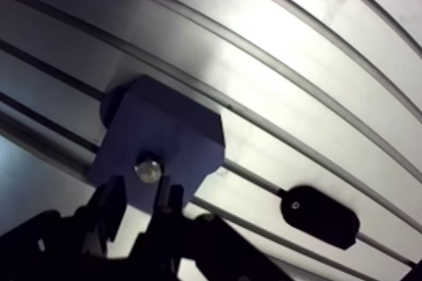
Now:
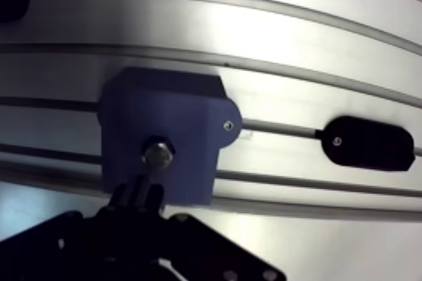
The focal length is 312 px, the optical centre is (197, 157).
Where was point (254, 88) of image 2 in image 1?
[245, 136]
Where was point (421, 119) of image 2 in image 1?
[373, 211]
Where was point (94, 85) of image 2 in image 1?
[107, 77]
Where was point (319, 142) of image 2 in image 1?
[279, 199]
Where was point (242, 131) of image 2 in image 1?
[220, 168]
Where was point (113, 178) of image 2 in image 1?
[101, 173]
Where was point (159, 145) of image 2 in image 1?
[153, 163]
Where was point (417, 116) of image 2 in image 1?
[371, 207]
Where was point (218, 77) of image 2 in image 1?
[218, 116]
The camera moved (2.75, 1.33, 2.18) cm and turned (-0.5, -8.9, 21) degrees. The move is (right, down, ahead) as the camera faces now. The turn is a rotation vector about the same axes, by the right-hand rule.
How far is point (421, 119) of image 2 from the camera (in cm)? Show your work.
Match in image 1: (373, 211)
Lens distortion: too large to triangulate
Depth by eye ≈ 24.9 cm
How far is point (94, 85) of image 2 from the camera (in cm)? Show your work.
Match in image 1: (107, 77)
Lens distortion: too large to triangulate
Depth by eye ≈ 24.3 cm
